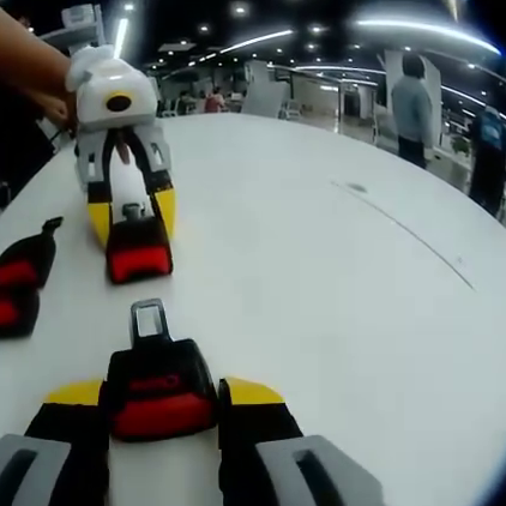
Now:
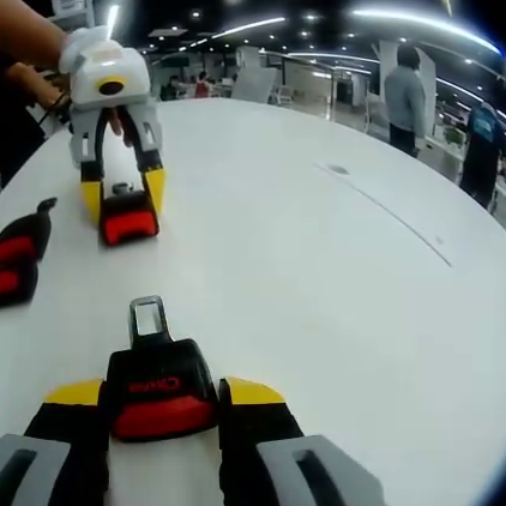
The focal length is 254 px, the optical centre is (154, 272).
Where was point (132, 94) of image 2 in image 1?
[139, 113]
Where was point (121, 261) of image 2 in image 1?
[129, 292]
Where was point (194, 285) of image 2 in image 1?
[209, 322]
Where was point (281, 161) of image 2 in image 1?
[296, 179]
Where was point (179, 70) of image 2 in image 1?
[188, 85]
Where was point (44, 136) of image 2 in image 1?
[54, 150]
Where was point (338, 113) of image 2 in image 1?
[346, 126]
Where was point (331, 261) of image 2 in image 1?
[353, 292]
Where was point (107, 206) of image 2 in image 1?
[116, 231]
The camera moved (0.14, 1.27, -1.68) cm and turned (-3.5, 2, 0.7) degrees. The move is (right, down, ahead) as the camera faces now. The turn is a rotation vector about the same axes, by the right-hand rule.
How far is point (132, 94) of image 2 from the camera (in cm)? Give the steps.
Same point in image 1: (139, 113)
Lens distortion: too large to triangulate
Estimated depth ≈ 19.8 cm
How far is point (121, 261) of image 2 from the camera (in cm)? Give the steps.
Same point in image 1: (129, 292)
Lens distortion: small
Corrected for the turn = (129, 292) rotated by (3.5, -2, -0.7) degrees = (120, 277)
Shift in y = 277 - 261 = 16 px
Pixels from centre = 277 - 272 = 5 px
Depth = (focal length * move down - pixels from centre * move ahead) / shift = (254 * 1.27 - 5 * (-1.68)) / 16 = (322.58 - (-8.4)) / 16 = 330.98 / 16 = 20.7 cm
